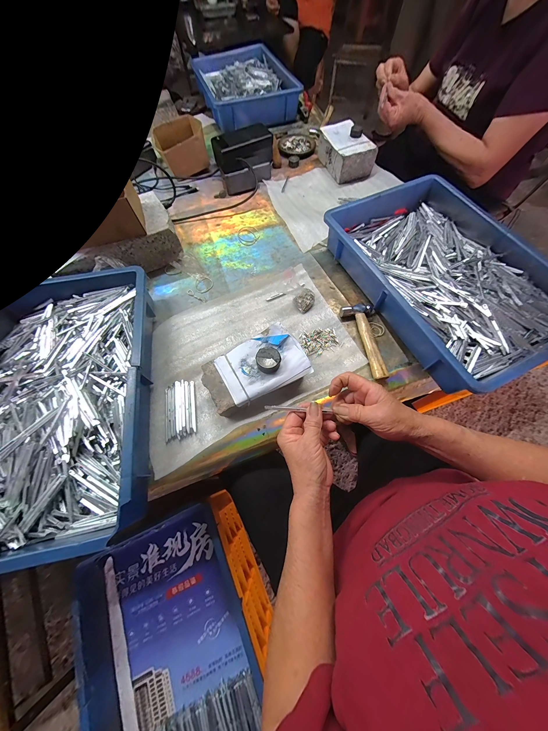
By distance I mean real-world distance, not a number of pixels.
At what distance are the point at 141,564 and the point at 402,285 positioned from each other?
804mm

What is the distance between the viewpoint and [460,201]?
0.472 m

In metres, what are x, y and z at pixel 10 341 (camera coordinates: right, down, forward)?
(-0.454, -0.041, 0.397)

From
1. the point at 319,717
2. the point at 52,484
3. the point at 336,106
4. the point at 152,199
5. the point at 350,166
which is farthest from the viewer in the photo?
the point at 336,106

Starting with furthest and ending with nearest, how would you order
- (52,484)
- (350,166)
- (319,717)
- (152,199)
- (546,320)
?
(350,166), (152,199), (546,320), (52,484), (319,717)

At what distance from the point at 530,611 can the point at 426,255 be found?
1.687 feet

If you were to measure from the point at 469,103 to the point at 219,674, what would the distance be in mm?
1357

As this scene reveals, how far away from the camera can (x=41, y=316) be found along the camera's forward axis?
16.37 inches

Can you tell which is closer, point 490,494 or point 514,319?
point 490,494

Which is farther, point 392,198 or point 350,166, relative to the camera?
point 350,166

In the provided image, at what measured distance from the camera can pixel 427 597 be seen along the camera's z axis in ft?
0.564

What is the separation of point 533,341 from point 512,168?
53.2cm

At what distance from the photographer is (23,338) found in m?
0.394

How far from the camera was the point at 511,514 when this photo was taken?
189 millimetres

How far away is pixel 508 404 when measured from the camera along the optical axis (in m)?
0.861

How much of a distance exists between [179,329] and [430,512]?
44.5cm

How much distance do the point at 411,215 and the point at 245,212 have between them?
15.61 inches

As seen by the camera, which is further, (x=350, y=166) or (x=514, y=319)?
(x=350, y=166)

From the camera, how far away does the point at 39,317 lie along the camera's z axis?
16.30 inches

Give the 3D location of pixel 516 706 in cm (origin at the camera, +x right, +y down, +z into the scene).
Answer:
(11.8, 16.6, 11.2)

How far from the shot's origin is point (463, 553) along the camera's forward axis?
183mm

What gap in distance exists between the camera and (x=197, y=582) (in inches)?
19.47

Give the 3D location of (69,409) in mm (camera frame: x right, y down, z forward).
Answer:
(-301, 65, 339)
